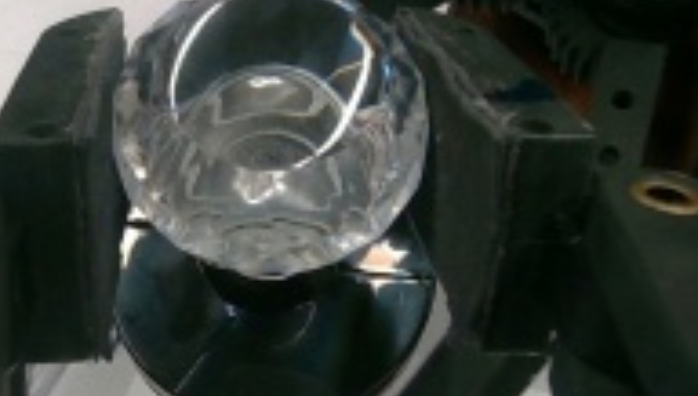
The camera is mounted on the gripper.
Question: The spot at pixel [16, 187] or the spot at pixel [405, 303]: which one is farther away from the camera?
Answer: The spot at pixel [405, 303].

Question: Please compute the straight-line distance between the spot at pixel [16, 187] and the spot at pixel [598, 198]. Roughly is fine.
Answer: 6 cm.

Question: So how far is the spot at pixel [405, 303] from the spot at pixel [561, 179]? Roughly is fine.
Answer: 4 cm.

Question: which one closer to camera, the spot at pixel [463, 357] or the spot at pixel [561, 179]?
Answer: The spot at pixel [561, 179].

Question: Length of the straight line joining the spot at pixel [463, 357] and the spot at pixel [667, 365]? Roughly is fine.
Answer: 7 cm.

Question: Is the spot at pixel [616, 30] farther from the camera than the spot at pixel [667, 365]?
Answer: Yes.

